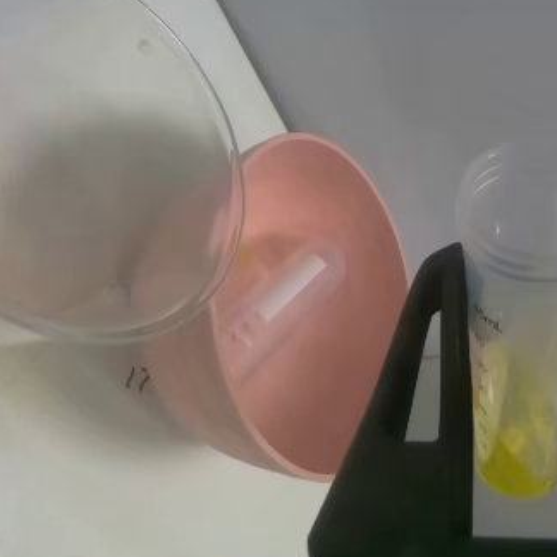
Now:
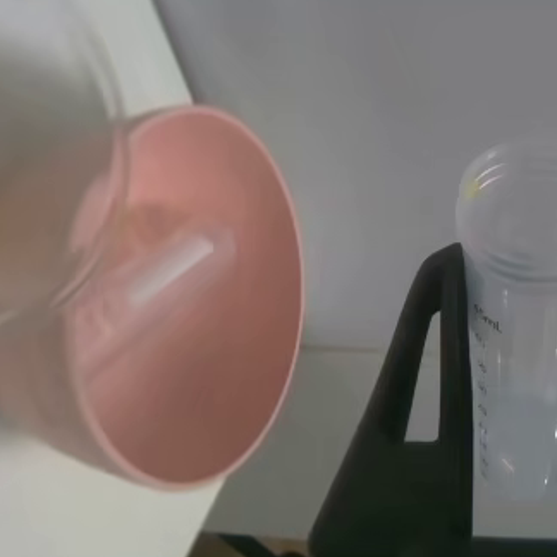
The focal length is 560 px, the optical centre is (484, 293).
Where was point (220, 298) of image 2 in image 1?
[339, 310]
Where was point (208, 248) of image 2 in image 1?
[322, 266]
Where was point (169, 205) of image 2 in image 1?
[284, 231]
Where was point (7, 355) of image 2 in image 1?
[174, 368]
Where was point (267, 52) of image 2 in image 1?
[348, 81]
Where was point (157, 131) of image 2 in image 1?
[264, 161]
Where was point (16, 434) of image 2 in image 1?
[189, 445]
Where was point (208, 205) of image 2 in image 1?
[317, 226]
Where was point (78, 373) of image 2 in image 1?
[229, 375]
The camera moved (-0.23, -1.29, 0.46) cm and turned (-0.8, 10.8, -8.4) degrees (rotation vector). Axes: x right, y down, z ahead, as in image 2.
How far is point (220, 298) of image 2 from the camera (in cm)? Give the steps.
Same point in image 1: (339, 310)
Lens distortion: small
Corrected for the turn = (339, 310) rotated by (0.8, -10.8, 8.4) degrees = (219, 272)
Parallax in y = 272 - 298 = -26 px
Pixels from centre = 272 - 293 = -21 px
Depth = (focal length * move down - pixels from centre * move ahead) / parallax = (560 * (-1.29) - (-21) * 0.46) / (-26) = (-722.4 - (-9.66)) / (-26) = -712.74 / (-26) = 27.4 cm
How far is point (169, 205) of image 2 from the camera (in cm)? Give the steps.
Same point in image 1: (284, 231)
Lens distortion: small
Corrected for the turn = (284, 231) rotated by (0.8, -10.8, 8.4) degrees = (168, 178)
Parallax in y = 178 - 205 = -27 px
Pixels from centre = 178 - 293 = -115 px
Depth = (focal length * move down - pixels from centre * move ahead) / parallax = (560 * (-1.29) - (-115) * 0.46) / (-27) = (-722.4 - (-52.9)) / (-27) = -669.5 / (-27) = 24.8 cm
